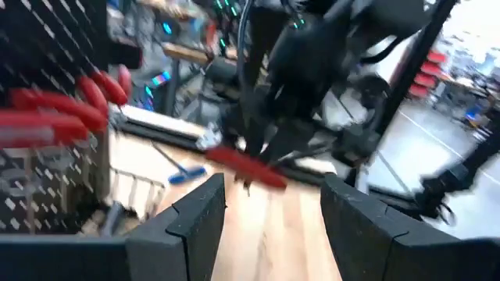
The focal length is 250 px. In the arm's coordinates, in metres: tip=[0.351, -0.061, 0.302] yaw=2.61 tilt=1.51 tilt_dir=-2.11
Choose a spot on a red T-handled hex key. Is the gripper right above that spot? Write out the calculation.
Red T-handled hex key: pixel (28, 98)
Where the gripper would land: below the image
Error right in the image ≈ -0.193 m
Error up in the image ≈ 0.111 m
Image right, in the arm's axes = (cos(yaw), sin(yaw)) = (cos(2.61), sin(2.61)) = (-0.862, 0.507)
Image up, in the arm's axes = (-sin(yaw), cos(yaw)) = (-0.507, -0.862)
Move = error right · image right + error up · image up = -0.193 · (-0.862, 0.507) + 0.111 · (-0.507, -0.862) = (0.110, -0.194) m
Goal = tip + move = (0.351, -0.061) + (0.110, -0.194) = (0.461, -0.255) m
Distance to move = √(0.110² + (-0.194)²) = 0.223 m
Lined up (within 0.02 m)? 0.223 ≥ 0.02, so no
